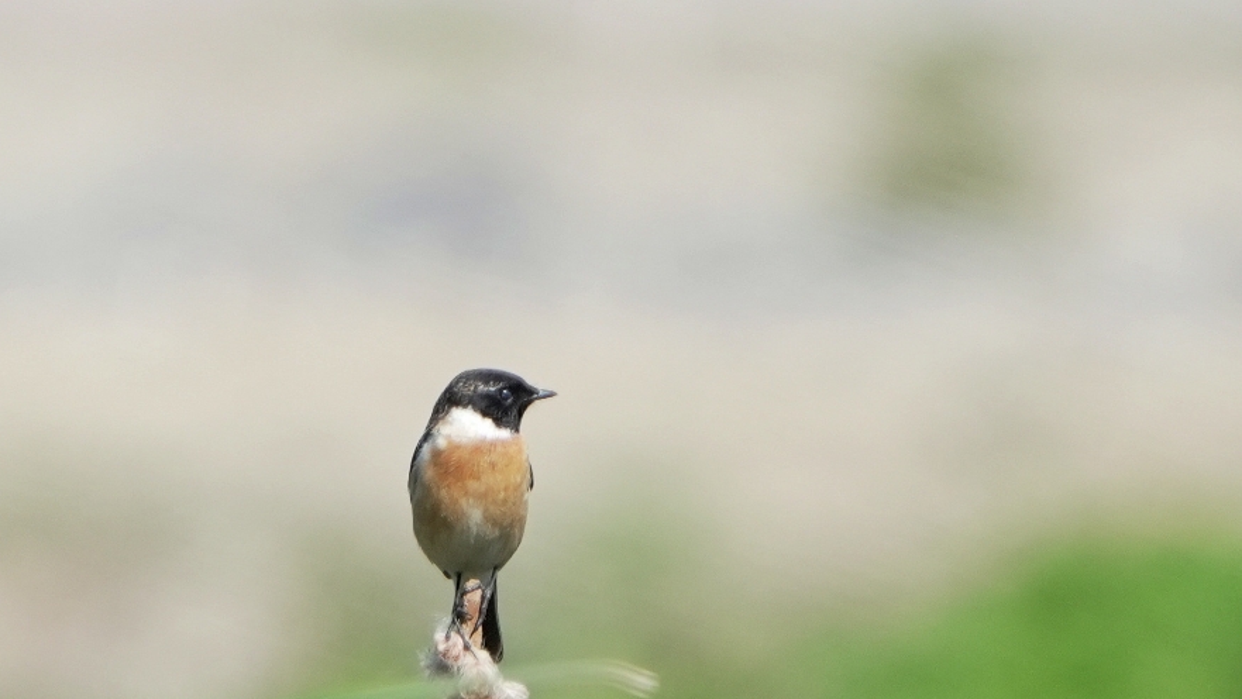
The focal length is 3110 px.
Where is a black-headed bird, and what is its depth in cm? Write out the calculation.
Position in the image: (472, 488)
Edges: (468, 636), (481, 368)
Size in the image = √((481 - 468)² + (636 - 368)²) = 268 px
Actual size ≈ 12.5 cm
Depth = focal length × actual size / size in the image = 3110 × 12.5 / 268 = 145.1 cm
